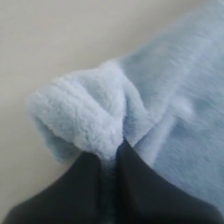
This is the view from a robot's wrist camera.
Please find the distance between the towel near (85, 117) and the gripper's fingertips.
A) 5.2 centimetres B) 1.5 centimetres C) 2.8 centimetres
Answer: C
